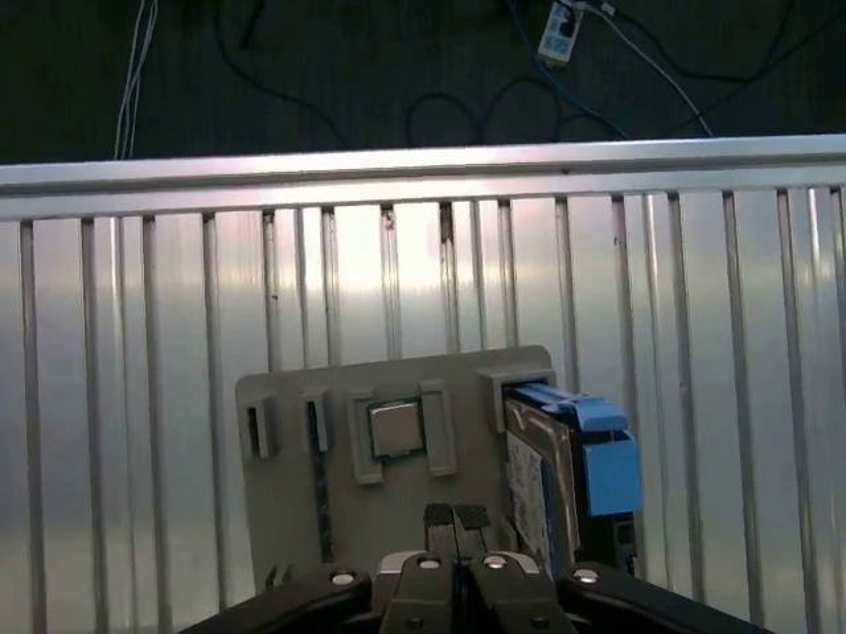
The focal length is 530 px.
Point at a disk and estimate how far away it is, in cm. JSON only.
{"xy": [555, 488], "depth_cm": 21.8}
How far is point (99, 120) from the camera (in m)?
1.197
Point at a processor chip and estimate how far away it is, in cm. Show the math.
Pixel: (395, 431)
Edges: (392, 401), (400, 455)
Span in pixels = sqrt((400 - 392)^2 + (455 - 401)^2) = 55 px
Real span ≈ 3.4 cm
Distance from the camera = focal length * real span / span in pixels = 530 * 3.4 / 55 = 32.8 cm
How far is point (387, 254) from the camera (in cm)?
36.3
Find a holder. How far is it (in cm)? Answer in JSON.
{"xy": [292, 528], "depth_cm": 33.7}
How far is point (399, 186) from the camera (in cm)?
35.8
